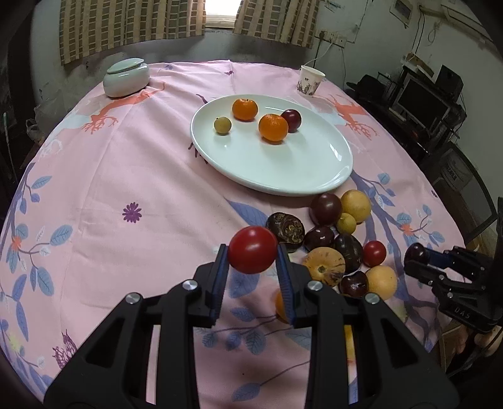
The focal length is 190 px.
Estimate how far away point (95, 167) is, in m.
0.21
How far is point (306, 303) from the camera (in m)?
0.07
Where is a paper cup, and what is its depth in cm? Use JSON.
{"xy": [310, 78], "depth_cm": 43.0}
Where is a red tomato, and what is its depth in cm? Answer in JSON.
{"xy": [252, 253], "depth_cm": 10.8}
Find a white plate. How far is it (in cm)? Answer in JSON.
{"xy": [313, 161], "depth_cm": 28.7}
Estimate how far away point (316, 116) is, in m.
0.34
